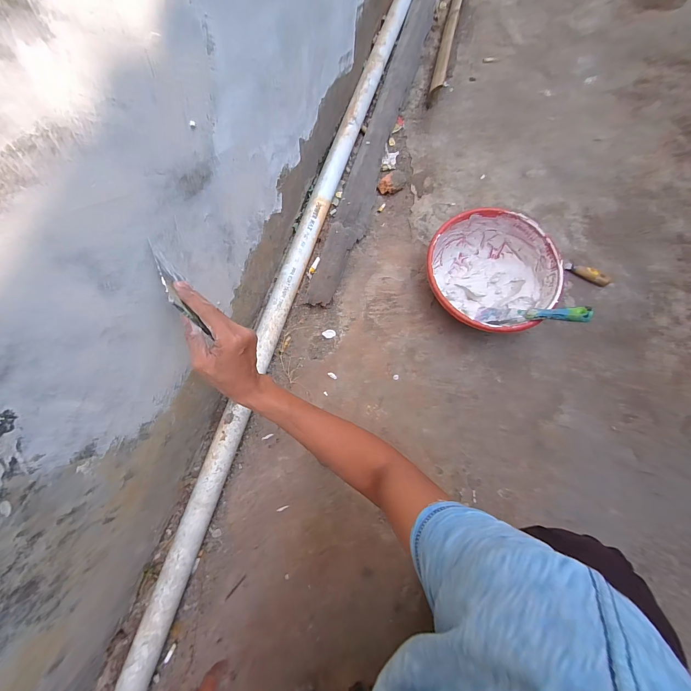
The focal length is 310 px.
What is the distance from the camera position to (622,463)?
603mm

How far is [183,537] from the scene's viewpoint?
1.734ft

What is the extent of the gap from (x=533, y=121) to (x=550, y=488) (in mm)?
923

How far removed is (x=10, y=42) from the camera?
19.0cm

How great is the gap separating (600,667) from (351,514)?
475mm

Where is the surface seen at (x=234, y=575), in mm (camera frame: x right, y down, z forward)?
(-201, 415, 564)

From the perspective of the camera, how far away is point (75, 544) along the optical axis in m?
0.37

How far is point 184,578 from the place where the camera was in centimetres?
52.5

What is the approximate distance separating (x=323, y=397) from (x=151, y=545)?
38.9 cm

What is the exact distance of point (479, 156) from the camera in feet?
2.62

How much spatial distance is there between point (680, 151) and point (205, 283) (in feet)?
3.83

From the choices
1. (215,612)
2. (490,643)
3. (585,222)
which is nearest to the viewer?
(490,643)

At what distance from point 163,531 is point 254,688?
302 mm

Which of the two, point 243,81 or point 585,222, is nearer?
point 243,81

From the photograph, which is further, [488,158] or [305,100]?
[488,158]

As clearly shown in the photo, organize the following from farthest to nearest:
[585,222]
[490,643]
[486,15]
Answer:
[486,15], [585,222], [490,643]

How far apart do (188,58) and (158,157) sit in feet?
0.34

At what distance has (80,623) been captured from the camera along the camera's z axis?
422mm

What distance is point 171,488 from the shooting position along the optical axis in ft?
1.77

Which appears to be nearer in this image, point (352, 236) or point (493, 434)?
point (493, 434)

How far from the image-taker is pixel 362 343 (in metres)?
0.66

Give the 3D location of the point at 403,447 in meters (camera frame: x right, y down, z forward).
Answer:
(0.116, 0.203, 0.621)

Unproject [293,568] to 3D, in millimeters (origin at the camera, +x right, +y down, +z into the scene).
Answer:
(-95, 403, 564)
